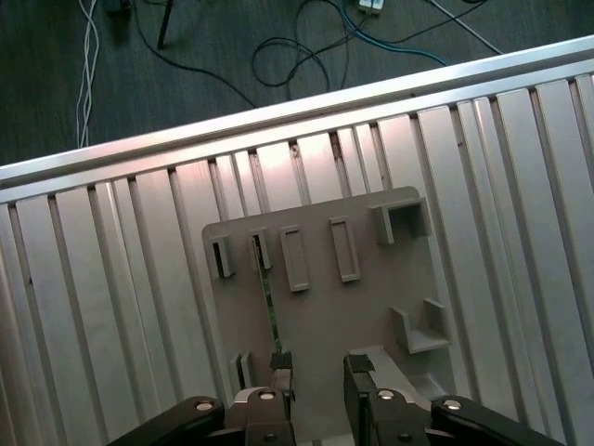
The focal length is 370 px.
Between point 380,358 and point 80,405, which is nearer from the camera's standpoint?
point 380,358

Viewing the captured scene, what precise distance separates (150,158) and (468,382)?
37.4 centimetres

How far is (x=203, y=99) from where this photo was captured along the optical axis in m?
1.186

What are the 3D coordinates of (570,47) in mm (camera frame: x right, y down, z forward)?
(265, -174, 351)

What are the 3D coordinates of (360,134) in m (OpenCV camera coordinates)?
(0.062, -0.090, 0.353)

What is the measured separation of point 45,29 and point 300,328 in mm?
1413

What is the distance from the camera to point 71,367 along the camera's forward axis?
0.350 metres

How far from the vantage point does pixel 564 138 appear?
1.155ft

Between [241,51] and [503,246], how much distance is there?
109.0 cm

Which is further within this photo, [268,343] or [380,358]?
[268,343]

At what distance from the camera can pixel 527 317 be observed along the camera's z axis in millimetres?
350

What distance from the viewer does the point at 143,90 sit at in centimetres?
118.8

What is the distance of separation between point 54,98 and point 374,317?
4.333 ft

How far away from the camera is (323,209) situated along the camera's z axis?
34.3 cm

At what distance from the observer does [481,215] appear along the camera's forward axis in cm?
35.3

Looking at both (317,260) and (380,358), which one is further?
(317,260)

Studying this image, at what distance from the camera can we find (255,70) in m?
1.188

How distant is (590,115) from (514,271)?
0.550ft

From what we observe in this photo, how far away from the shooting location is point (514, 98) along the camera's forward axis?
0.353 metres

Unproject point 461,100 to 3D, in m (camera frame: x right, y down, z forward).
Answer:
(0.161, -0.124, 0.353)

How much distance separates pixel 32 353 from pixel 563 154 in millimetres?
549
